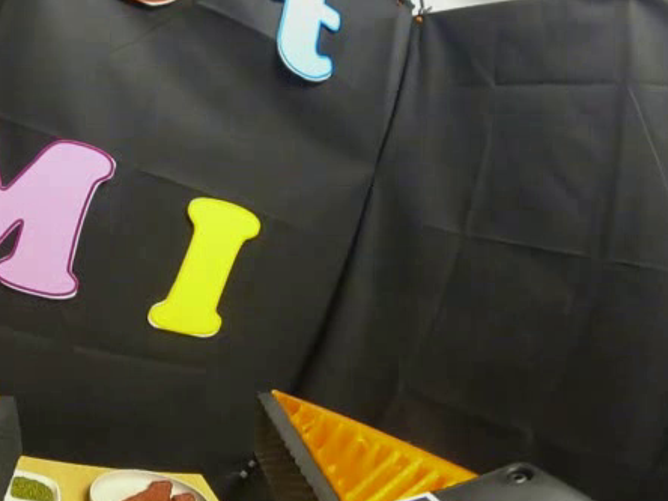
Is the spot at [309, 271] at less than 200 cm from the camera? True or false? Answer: True
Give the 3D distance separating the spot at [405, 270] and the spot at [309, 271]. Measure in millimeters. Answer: Approximately 217 mm
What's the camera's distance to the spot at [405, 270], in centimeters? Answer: Approximately 108.1 cm
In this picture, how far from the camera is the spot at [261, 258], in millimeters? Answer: Approximately 1001 mm
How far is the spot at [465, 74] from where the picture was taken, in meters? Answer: Approximately 1.151 m
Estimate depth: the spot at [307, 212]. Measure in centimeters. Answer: Approximately 107.3 cm
